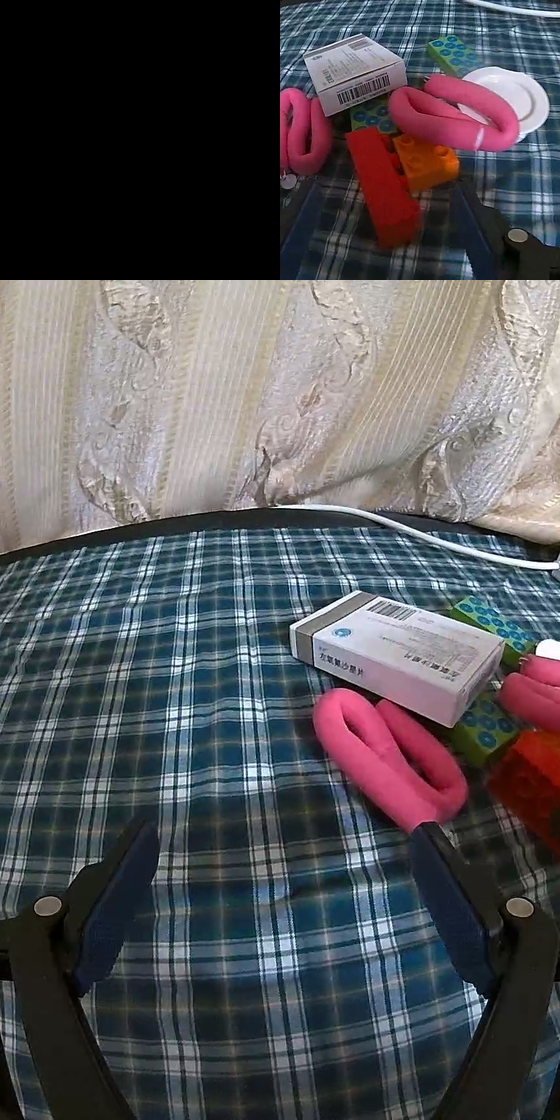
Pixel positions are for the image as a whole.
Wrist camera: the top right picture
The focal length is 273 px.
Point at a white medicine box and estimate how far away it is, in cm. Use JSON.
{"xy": [355, 75], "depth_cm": 17.7}
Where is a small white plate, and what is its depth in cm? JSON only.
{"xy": [518, 97], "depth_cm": 17.1}
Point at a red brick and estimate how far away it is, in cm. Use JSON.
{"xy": [382, 185], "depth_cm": 13.0}
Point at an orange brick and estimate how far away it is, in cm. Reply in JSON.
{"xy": [426, 161], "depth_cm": 15.0}
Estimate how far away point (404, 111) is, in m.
0.161
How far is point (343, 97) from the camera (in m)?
0.179
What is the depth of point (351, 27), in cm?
30.7
